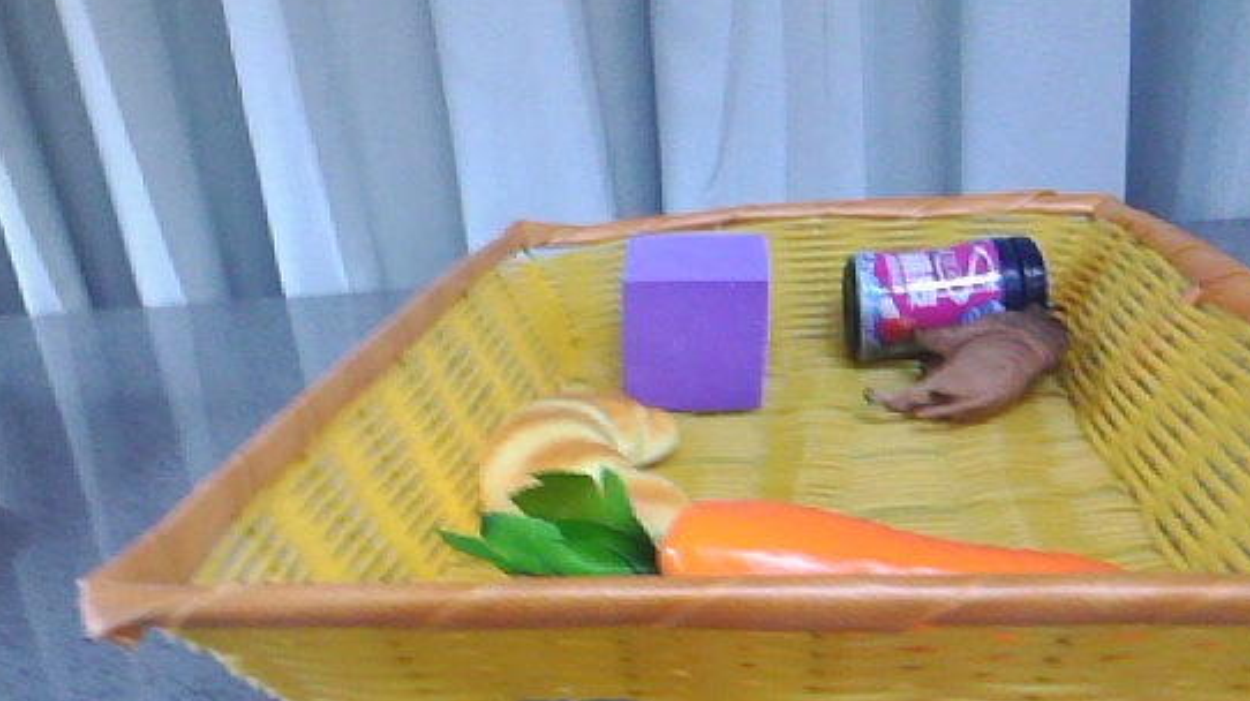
the purple cube span across	2 inches
Euclidean the carrot near 716,536–the yellow basket near 1163,460	6 inches
